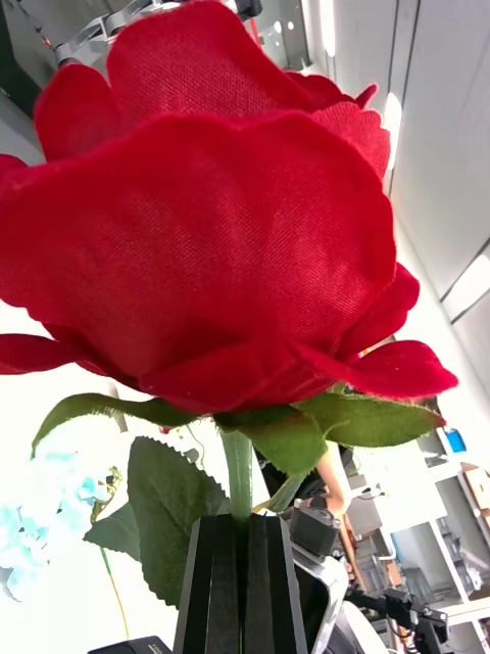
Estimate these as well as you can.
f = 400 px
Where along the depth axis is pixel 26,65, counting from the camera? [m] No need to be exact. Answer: 2.1
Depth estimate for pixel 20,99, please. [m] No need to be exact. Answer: 2.2
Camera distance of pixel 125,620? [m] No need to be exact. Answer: 0.4
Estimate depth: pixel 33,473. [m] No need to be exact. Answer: 0.4
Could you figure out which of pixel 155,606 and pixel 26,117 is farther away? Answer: pixel 26,117
